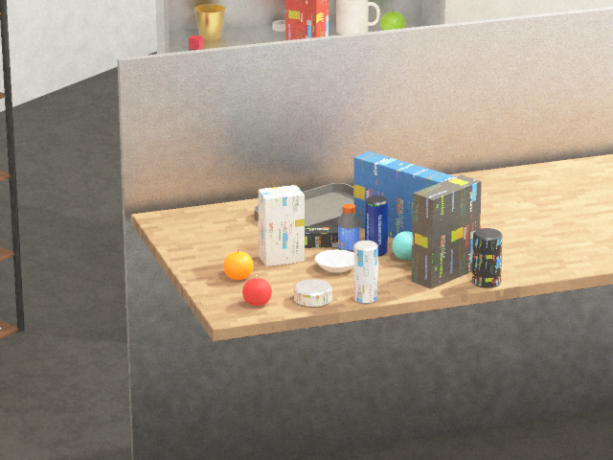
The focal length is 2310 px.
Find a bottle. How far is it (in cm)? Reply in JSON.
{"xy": [348, 228], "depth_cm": 535.4}
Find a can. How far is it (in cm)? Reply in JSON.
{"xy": [487, 258], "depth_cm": 517.6}
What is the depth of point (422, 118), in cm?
581.9
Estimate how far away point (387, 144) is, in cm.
581.3
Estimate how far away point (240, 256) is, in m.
5.228
